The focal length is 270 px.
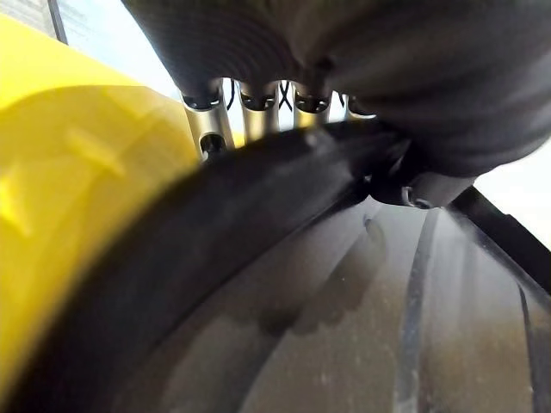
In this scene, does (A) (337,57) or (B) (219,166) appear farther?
(B) (219,166)

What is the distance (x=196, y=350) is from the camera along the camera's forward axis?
10.8cm

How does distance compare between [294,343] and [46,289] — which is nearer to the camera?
[46,289]

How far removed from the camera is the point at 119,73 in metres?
0.14

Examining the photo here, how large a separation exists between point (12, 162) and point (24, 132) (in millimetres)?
14

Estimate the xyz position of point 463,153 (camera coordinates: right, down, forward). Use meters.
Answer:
(0.055, -0.021, 0.082)

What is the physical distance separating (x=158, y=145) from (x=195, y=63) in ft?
0.24

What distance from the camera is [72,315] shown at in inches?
3.36

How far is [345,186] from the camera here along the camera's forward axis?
116 mm

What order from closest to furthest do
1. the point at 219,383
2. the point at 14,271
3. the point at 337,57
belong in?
1. the point at 337,57
2. the point at 14,271
3. the point at 219,383

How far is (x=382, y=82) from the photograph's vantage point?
0.205 feet

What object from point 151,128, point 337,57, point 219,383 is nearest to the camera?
point 337,57

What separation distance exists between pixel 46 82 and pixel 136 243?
91 millimetres

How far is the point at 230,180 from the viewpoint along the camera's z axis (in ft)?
0.31

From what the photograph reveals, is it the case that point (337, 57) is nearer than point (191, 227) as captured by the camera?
Yes

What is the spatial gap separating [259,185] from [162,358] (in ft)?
0.23

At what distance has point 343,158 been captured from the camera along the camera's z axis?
10.3 centimetres

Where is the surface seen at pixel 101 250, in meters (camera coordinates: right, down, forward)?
(-0.062, 0.010, 0.094)

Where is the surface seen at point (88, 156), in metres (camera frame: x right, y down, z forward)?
(-0.083, -0.028, 0.117)

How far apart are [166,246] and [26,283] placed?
46 millimetres

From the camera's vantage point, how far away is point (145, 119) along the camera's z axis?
0.472 feet

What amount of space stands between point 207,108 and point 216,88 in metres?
0.01

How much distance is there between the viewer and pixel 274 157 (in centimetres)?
9.8
